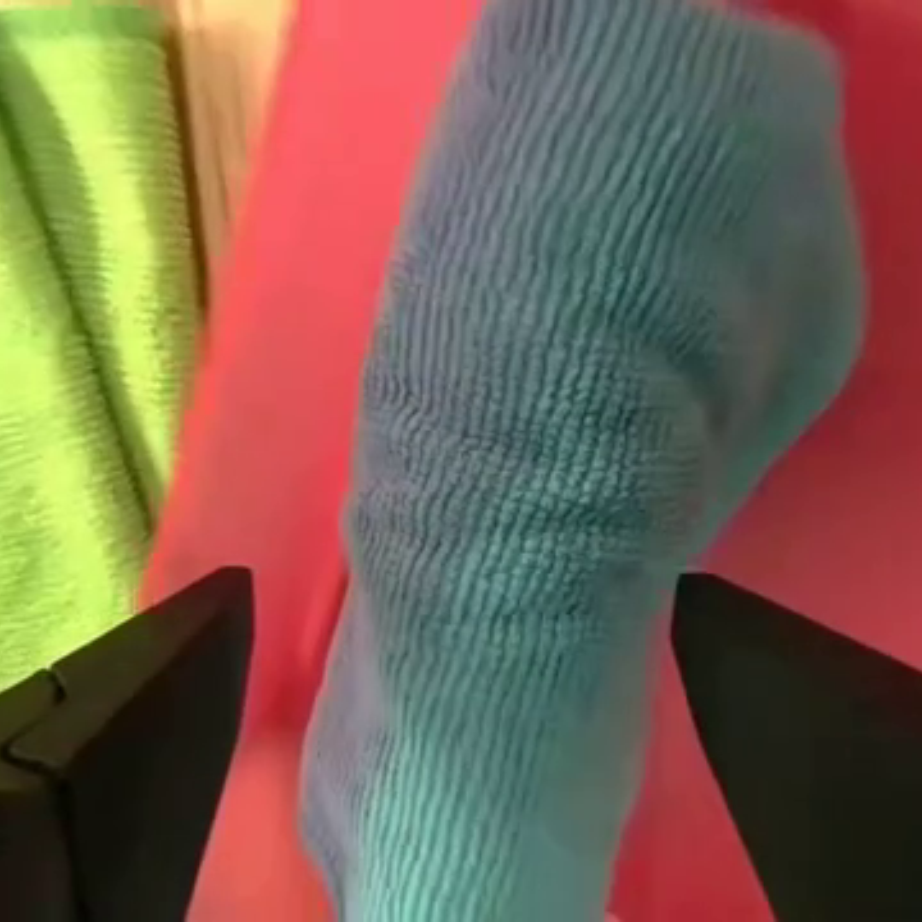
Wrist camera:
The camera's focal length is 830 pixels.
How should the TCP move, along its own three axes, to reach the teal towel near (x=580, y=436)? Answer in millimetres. 10 millimetres to the right, 26 millimetres up and 5 millimetres back from the fingertips.
